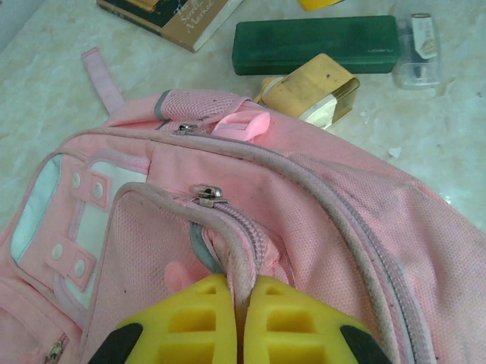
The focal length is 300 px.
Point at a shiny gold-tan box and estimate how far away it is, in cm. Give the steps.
Location: (310, 94)
Endpoints: (284, 75), (352, 103)
Size in pixels = sqrt((352 - 284)^2 + (103 - 75)^2) = 74 px
True size: about 7.9 cm
Depth = focal length * true size / size in pixels = 300 * 7.9 / 74 = 32.0 cm
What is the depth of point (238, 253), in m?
0.08
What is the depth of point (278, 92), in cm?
31.4
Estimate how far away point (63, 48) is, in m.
0.46
